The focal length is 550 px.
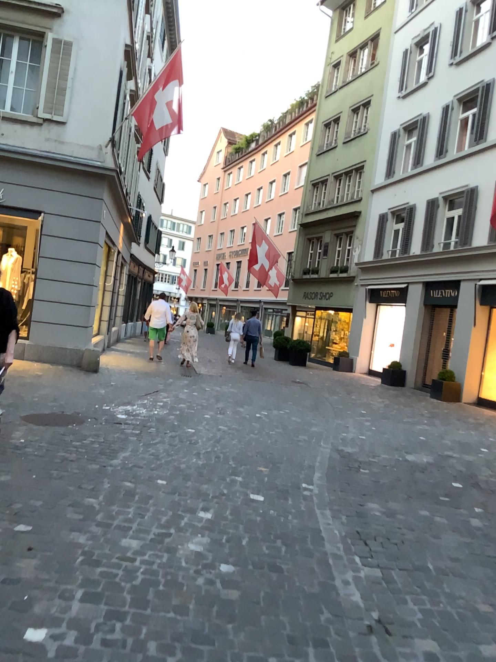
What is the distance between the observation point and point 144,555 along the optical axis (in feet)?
9.61

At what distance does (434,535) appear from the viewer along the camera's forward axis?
13.0 ft

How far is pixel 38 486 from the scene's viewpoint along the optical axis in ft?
12.3

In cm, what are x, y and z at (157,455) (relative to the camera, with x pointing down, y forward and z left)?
(119, 498, 81)

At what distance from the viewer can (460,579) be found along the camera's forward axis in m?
3.27

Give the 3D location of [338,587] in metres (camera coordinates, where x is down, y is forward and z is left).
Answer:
(1.42, 2.96, -0.49)

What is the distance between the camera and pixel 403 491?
5.00 metres

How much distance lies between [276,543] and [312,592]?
23.1 inches

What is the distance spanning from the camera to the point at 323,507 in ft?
14.1

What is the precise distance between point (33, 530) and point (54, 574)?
524 mm

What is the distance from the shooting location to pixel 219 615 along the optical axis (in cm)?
248

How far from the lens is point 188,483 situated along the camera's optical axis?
432 cm

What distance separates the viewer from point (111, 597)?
8.09 feet

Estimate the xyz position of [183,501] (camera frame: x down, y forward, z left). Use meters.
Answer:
(1.26, 3.88, 0.45)
